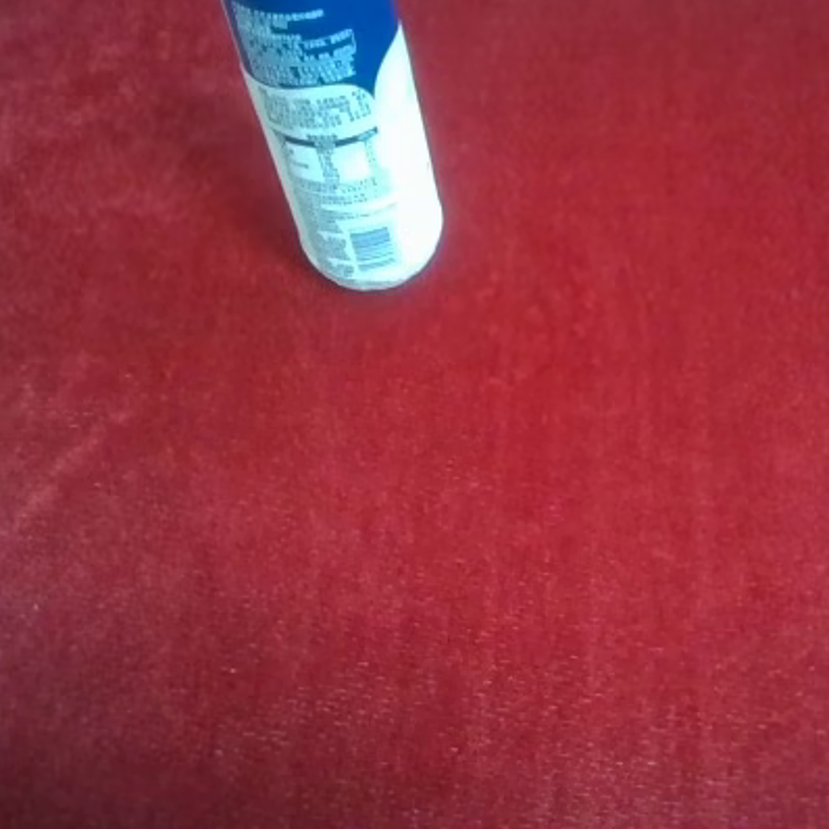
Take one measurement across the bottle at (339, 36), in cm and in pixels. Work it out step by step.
Real span ~ 4.8 cm
Opposite edges: (244, 70), (397, 16)
Span in the image = sqrt((397 - 244)**2 + (70 - 16)**2) = 162 px
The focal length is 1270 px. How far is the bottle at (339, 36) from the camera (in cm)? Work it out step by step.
Depth = focal length * real span / span in the image = 1270 * 4.8 / 162 = 37.6 cm
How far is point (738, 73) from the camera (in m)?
0.500
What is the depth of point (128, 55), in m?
0.537
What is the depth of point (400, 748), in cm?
37.0
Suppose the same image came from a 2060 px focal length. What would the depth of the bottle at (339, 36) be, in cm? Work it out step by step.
Depth = focal length * real span / span in the image = 2060 * 4.8 / 162 = 61.0 cm
